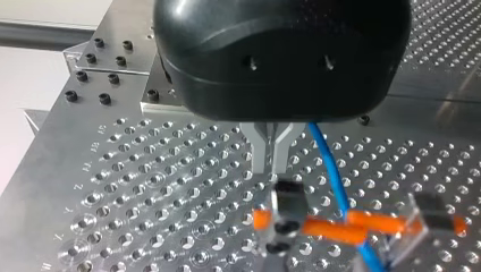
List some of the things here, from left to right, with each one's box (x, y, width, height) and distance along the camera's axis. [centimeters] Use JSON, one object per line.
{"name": "black bolt", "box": [65, 91, 13, 11], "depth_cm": 30.9}
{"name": "black bolt", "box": [76, 70, 12, 12], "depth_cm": 33.0}
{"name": "black bolt", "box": [85, 53, 11, 10], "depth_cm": 34.9}
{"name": "black bolt", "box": [94, 37, 10, 11], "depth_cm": 36.9}
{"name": "black bolt", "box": [99, 93, 12, 12], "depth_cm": 31.0}
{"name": "black bolt", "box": [108, 74, 11, 10], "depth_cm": 33.2}
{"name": "black bolt", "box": [116, 57, 10, 9], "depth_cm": 35.2}
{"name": "black bolt", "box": [123, 41, 10, 9], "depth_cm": 37.2}
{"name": "black bolt", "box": [147, 90, 13, 12], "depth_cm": 31.3}
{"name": "orange rod", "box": [253, 210, 115, 35], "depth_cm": 6.2}
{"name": "metal clamp block", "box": [260, 181, 49, 91], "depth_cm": 5.7}
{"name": "black bolt", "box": [265, 243, 25, 11], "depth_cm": 6.1}
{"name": "black bolt", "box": [275, 221, 24, 14], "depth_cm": 5.8}
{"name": "orange rod", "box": [346, 210, 120, 25], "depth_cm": 6.4}
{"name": "black bolt", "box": [357, 114, 13, 12], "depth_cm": 32.6}
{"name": "metal clamp block", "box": [387, 193, 68, 74], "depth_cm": 5.9}

